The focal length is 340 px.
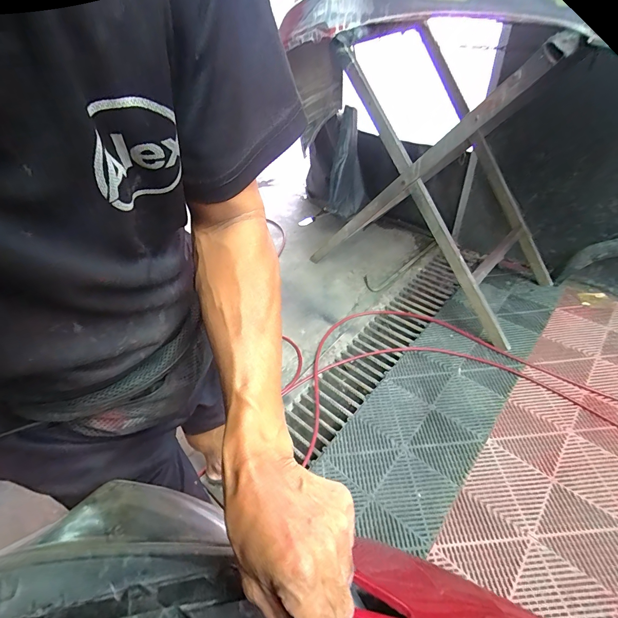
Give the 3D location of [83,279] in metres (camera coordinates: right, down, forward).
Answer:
(-0.151, -0.019, 0.227)

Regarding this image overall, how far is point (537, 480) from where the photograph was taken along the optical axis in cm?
105.3

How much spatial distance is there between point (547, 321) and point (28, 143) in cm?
177.3

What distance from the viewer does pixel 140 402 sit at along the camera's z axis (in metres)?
0.38

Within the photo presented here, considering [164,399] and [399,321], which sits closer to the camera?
[164,399]

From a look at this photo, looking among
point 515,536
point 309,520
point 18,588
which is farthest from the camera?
point 515,536

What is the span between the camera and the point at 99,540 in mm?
356

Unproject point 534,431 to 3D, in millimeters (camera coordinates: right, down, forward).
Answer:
(783, 427, 1176)

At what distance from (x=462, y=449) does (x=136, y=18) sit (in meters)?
1.30

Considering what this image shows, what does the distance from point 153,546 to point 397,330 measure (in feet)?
4.52

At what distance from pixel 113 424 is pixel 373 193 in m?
1.90

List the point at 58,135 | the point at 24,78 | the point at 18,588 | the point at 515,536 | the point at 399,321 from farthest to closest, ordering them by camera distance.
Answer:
the point at 399,321 → the point at 515,536 → the point at 18,588 → the point at 58,135 → the point at 24,78

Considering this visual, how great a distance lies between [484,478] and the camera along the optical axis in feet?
3.51

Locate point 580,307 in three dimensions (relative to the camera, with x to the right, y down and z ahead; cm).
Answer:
(124.9, -0.8, 155.7)

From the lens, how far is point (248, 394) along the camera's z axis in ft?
0.92

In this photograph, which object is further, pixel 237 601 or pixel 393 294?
pixel 393 294

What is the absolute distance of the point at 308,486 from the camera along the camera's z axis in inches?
10.29

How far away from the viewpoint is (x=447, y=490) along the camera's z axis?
105.5 cm

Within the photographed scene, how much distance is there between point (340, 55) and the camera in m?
1.20

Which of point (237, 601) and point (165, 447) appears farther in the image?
point (165, 447)

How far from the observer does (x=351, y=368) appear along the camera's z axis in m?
1.45

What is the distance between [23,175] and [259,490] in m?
0.24

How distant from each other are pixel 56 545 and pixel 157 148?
43.6cm
